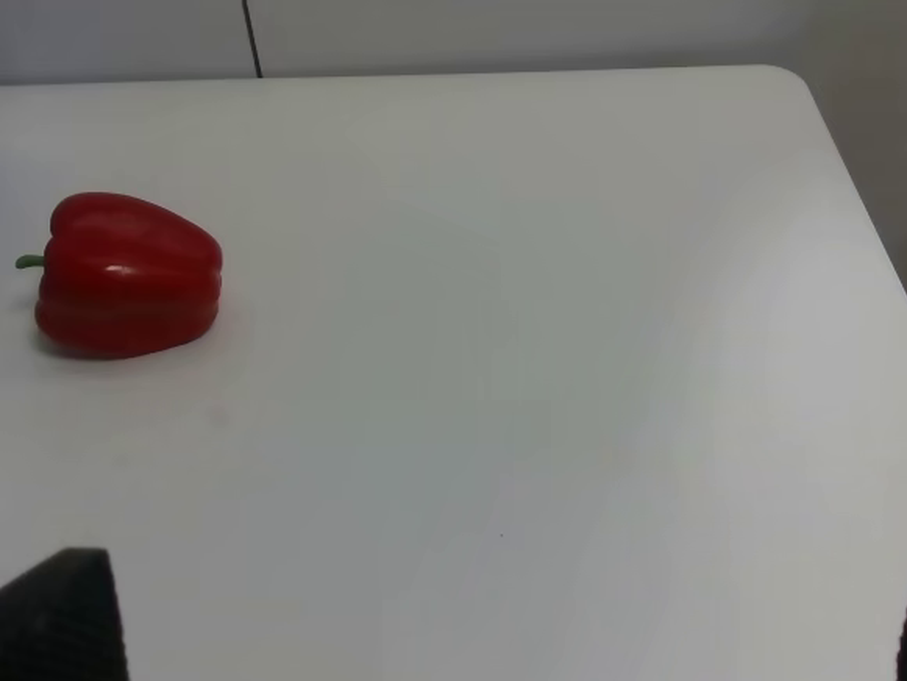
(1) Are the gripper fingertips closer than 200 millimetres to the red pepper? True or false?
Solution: false
